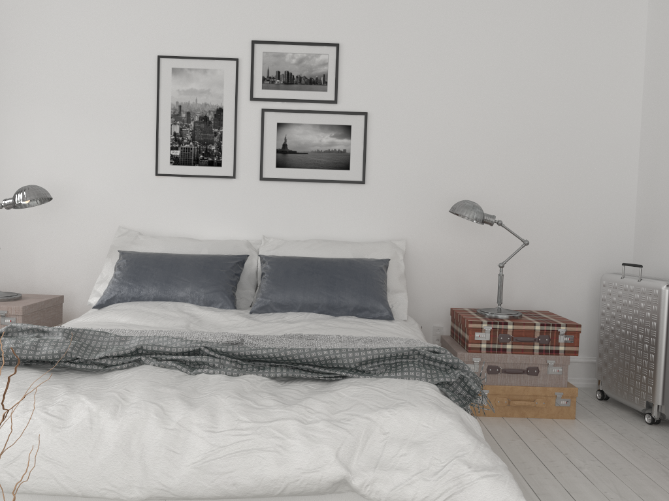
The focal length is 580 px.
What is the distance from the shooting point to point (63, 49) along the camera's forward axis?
12.9ft

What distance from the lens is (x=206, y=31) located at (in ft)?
12.9

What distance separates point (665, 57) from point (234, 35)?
2803 millimetres

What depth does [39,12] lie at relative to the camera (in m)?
3.90

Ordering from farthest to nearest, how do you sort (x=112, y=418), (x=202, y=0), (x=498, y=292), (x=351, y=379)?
(x=202, y=0) > (x=498, y=292) > (x=351, y=379) > (x=112, y=418)

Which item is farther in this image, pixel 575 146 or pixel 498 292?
pixel 575 146

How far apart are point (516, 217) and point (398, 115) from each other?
108 cm

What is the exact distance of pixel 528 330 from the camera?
10.9 feet

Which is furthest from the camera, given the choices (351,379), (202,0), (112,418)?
(202,0)

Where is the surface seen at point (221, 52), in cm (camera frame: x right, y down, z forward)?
(-76, -134, 393)

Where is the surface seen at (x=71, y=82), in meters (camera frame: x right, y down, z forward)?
(-1.78, -1.14, 3.93)

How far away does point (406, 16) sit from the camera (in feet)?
12.9

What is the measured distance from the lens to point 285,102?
155 inches

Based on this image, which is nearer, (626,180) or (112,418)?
(112,418)

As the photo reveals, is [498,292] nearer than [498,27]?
Yes

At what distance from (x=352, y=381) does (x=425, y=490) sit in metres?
0.51

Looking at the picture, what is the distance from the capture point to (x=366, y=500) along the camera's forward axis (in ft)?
5.74

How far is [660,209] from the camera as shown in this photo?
3.69m

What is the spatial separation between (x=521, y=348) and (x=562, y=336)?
0.24 m

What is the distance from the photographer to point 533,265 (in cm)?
401

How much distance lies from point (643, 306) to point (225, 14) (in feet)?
10.6

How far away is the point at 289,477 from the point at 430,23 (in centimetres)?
325

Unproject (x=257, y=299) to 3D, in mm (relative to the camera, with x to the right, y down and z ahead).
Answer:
(-446, 284, 3339)
